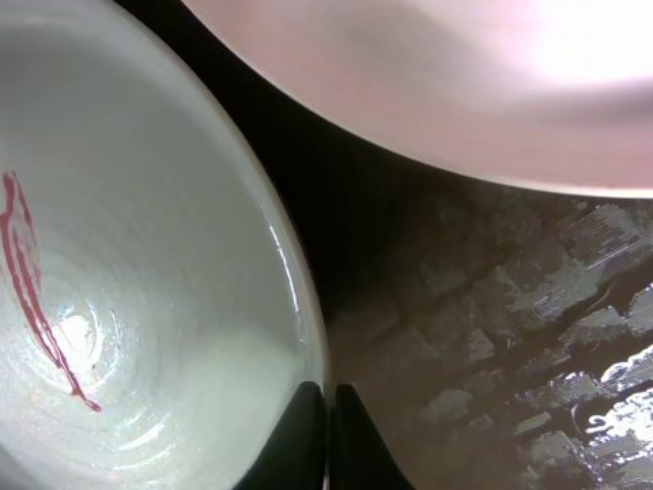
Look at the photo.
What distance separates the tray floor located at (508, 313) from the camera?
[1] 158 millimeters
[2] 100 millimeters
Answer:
2
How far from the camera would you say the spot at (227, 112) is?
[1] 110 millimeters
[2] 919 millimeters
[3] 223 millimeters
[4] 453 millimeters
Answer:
1
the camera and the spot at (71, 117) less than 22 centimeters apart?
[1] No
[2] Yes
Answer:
2
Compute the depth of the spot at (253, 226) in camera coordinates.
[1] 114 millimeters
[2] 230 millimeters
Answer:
1
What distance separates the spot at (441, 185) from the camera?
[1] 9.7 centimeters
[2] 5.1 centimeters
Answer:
1
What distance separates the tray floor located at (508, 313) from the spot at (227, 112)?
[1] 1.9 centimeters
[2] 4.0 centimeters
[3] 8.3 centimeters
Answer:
3
